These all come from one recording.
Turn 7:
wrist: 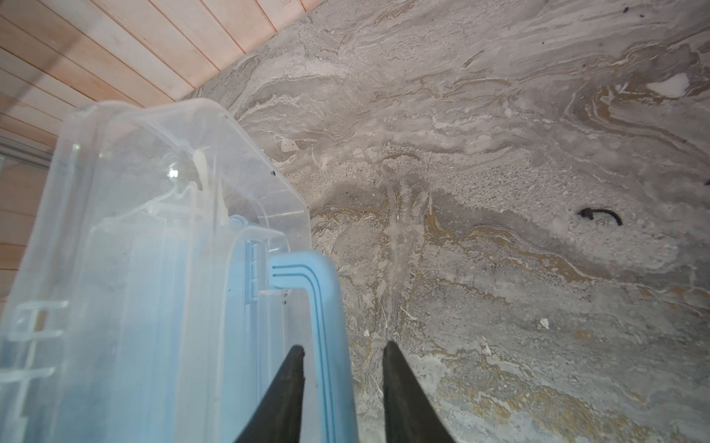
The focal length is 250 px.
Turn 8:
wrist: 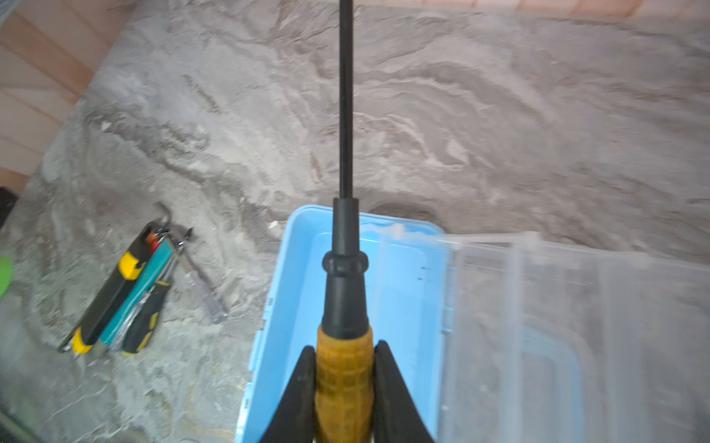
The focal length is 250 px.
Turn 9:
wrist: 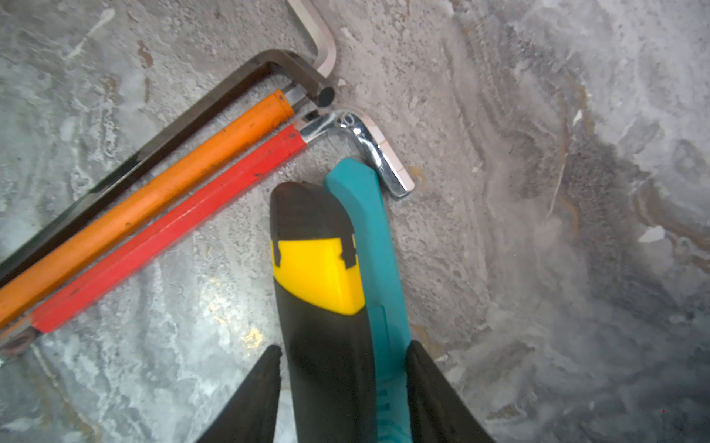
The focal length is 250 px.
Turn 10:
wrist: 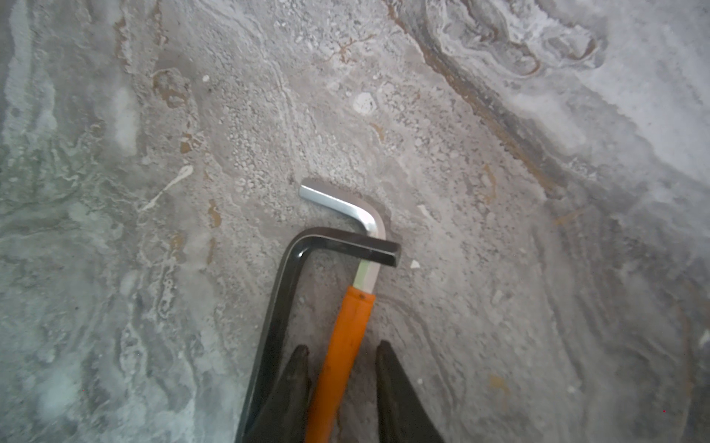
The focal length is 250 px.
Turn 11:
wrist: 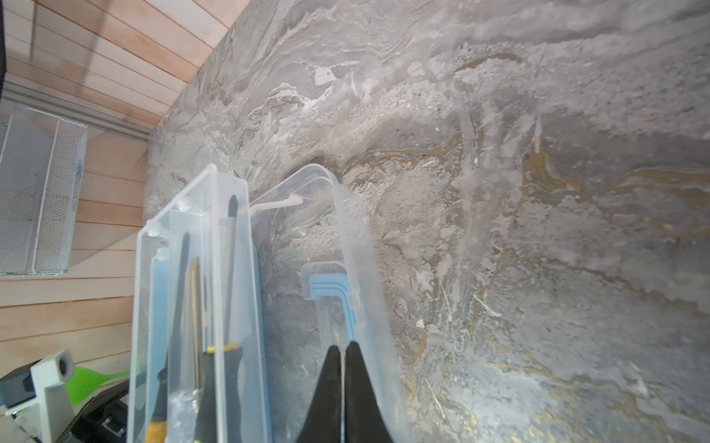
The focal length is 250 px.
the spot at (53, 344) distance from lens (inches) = 22.7
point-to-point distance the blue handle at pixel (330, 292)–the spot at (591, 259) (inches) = 6.9
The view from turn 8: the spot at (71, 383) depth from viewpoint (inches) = 12.8
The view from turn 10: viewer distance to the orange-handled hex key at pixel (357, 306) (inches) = 3.6
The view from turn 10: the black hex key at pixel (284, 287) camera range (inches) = 4.0
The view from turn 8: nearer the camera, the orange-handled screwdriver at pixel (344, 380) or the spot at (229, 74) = orange-handled screwdriver at pixel (344, 380)
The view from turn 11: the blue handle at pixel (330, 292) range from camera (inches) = 9.0
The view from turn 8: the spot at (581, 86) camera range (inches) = 12.1
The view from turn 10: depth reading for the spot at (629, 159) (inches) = 4.1
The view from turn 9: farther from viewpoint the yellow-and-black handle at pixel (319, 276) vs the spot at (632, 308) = spot at (632, 308)
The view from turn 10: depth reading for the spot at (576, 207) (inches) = 4.1
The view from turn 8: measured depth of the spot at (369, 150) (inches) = 13.3
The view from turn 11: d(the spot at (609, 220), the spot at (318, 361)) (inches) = 8.9
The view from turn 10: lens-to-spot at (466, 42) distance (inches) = 4.6
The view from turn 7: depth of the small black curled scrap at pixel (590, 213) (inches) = 7.3
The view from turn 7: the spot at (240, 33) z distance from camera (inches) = 17.7
